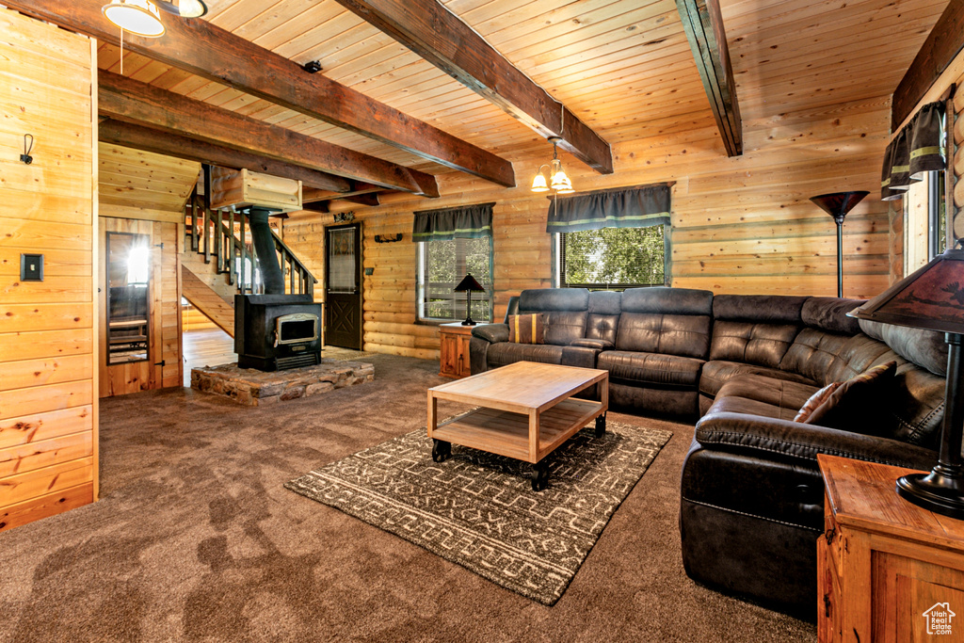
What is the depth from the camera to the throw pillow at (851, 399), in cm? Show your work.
Edges: (807, 420), (887, 420)
Actual size across the view: about 27.7 cm
Apparent size = 887 - 807 = 80 px
Focal length: about 450 px
Distance from the camera = focal length * actual size / apparent size = 450 * 27.7 / 80 = 155.8 cm
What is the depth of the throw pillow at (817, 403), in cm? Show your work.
Edges: (834, 382), (795, 422)
Actual size across the view: about 22.7 cm
Apparent size = sqrt((834 - 795)^2 + (422 - 382)^2) = 56 px
Distance from the camera = focal length * actual size / apparent size = 450 * 22.7 / 56 = 182.4 cm
